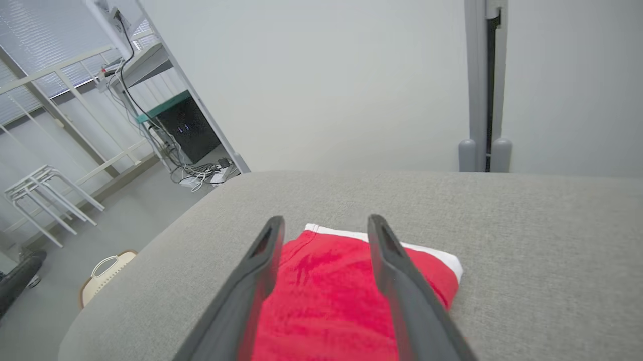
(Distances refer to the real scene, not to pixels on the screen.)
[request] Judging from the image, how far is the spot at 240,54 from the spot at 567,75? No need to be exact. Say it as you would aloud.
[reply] Eighty-three centimetres.
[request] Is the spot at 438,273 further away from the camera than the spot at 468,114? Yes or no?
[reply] No.
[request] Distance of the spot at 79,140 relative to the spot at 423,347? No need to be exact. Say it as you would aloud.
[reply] Three hundred four centimetres.
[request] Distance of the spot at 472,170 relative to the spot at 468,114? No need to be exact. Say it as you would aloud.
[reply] Fourteen centimetres.
